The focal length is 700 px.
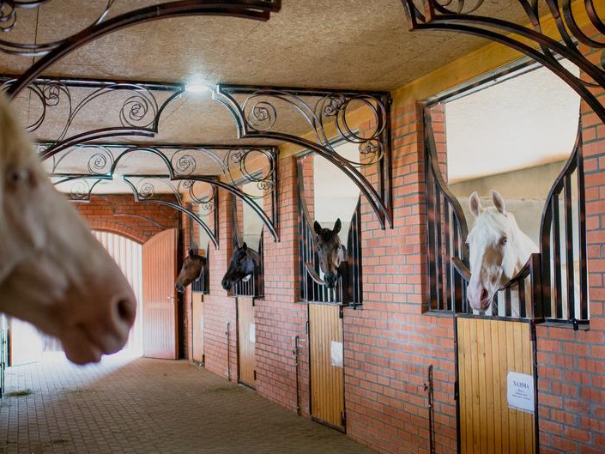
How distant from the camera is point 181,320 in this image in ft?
45.6

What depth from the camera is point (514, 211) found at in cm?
921

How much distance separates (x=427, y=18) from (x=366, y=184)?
107 inches

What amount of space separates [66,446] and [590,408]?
4.91 meters

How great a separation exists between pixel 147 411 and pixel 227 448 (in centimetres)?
221

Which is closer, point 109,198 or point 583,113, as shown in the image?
point 583,113

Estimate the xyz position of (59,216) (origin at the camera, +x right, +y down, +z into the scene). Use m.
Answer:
(-0.45, -0.02, 1.27)

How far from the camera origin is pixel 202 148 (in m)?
8.47

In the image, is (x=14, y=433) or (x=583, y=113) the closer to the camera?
(x=583, y=113)

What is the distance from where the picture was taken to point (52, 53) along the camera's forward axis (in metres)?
2.77

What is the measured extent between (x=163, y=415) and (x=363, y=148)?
4037 millimetres

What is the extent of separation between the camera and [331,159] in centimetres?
577

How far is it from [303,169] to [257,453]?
3.30 metres

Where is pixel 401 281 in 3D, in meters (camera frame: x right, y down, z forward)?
(0.80, 0.44, 5.67)

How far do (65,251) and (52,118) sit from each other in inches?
240

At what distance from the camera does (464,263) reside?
5.04 metres

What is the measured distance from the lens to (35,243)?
123 centimetres

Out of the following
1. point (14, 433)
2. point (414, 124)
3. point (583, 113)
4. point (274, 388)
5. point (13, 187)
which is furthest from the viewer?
point (274, 388)

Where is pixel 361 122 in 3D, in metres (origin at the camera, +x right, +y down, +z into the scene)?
(0.56, -0.99, 6.58)

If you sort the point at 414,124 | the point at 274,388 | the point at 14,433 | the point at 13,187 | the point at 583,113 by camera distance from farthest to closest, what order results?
the point at 274,388
the point at 14,433
the point at 414,124
the point at 583,113
the point at 13,187

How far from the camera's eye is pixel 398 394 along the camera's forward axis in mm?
5724

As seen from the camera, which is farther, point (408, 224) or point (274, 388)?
point (274, 388)

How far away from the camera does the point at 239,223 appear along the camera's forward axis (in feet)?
35.6
